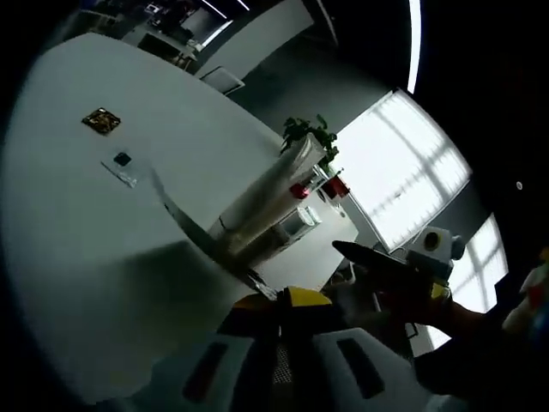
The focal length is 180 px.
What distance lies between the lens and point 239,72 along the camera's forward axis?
230.7 centimetres

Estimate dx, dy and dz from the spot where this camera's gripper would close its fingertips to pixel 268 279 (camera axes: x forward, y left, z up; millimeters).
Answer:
(152, 14, -69)

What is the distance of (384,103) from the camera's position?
2.08m

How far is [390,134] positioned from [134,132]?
2.77 m

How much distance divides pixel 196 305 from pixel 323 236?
576 millimetres

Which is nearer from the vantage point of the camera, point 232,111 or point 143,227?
point 143,227

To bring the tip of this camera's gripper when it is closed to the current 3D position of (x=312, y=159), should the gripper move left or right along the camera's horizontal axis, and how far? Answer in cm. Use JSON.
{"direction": "right", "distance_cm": 4.3}

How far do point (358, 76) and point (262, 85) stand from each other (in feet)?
5.86

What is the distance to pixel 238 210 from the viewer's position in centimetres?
21.7

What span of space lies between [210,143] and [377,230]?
2.36m

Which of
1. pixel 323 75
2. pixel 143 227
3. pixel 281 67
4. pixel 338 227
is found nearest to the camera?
pixel 143 227

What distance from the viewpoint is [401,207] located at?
2017mm

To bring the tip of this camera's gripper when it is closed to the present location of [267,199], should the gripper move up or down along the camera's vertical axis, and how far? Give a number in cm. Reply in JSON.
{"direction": "up", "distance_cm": 5.7}

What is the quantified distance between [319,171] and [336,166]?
2.41 metres

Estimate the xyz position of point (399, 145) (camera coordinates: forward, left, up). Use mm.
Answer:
(2019, -1695, 838)

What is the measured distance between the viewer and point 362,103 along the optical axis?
221.1cm

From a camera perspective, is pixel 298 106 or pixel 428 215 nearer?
pixel 428 215

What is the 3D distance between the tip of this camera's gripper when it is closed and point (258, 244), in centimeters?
10.2

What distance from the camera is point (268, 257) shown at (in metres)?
0.23

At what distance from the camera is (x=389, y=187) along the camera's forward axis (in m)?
2.11

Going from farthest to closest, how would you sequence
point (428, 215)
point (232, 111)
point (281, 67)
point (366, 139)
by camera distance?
1. point (281, 67)
2. point (366, 139)
3. point (428, 215)
4. point (232, 111)

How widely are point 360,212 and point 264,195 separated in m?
2.34

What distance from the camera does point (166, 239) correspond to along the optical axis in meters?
0.18

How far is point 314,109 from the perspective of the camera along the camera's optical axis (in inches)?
99.40

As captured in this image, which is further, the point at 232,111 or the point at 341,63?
the point at 341,63

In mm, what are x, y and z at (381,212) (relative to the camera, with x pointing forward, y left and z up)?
(2156, -1388, -94)

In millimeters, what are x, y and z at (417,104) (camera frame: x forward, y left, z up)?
(1797, -2106, 1529)
